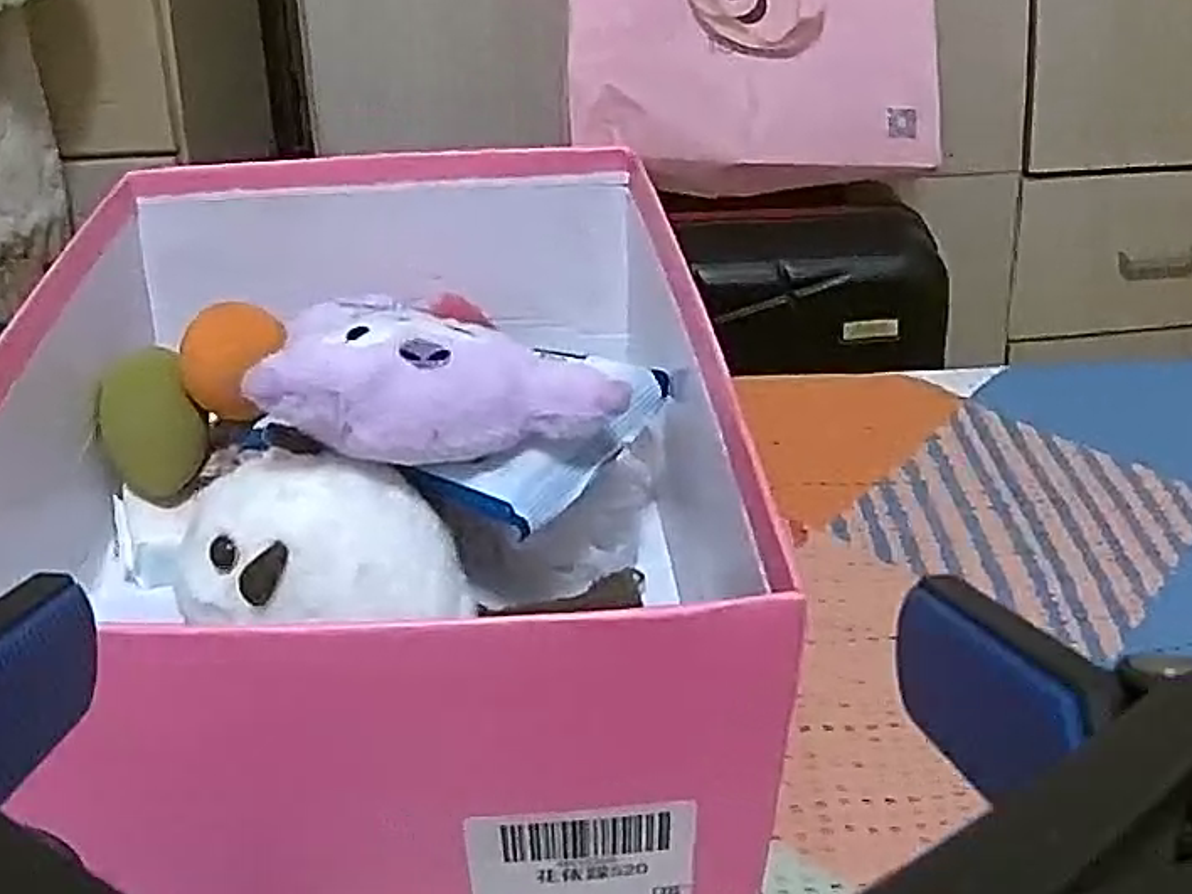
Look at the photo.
Which way would a fan aimed from the green ball at the purple plush near (379, 383) push the air, left or right as seen by the camera?
Right
If the green ball shifted slightly left in the frame, would the horizontal distance between the green ball and the purple plush near (379, 383) shrink?
No
After the wrist spins the camera 180 degrees about its viewing axis, where does the pink box near (361, 770) appear, left or right?
Right
Suppose the image is rotated 180 degrees. Which of the purple plush near (379, 383) or the white plush near (285, 534) would end up nearer the top edge?
The white plush
Stitching this image onto the left end of a panorama, would the white plush near (285, 534) sit nearer the stitch line than the far edge?
No
